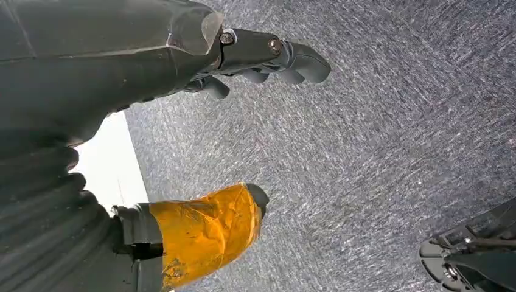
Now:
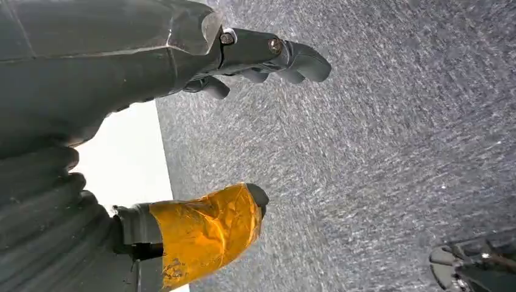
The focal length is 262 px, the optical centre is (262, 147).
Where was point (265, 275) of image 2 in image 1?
out of view
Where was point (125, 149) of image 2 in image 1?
[104, 191]
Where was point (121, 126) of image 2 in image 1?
[98, 169]
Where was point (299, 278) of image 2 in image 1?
out of view
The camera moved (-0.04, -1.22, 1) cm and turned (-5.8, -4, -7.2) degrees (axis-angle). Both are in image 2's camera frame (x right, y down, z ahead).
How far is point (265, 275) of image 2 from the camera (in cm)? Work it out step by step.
Match in image 1: out of view, so can't triangulate
Depth ≈ 69.7 cm
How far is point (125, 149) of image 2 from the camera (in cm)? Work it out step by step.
Match in image 1: (104, 191)
Lens distortion: small
Without the rotation = (104, 191) rotated by (5.8, 4, 7.2) degrees = (127, 145)
Shift in y = 145 - 149 = -4 px, too small to triangulate
Depth ≈ 100.4 cm
